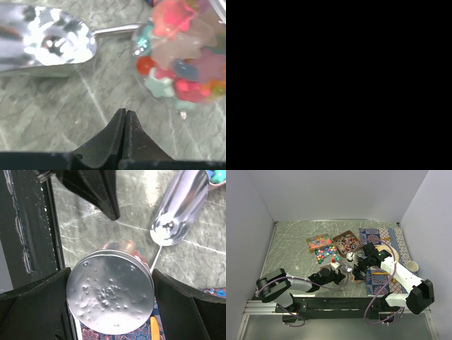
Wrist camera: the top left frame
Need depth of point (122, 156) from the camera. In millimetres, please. Around 80 mm.
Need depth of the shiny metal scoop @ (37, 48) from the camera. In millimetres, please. Around 175 mm.
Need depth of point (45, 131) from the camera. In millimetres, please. Around 196 mm.
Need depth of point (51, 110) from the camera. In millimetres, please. Around 203 mm.
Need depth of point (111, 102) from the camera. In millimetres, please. Around 219 mm.
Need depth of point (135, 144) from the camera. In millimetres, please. Around 89 mm.
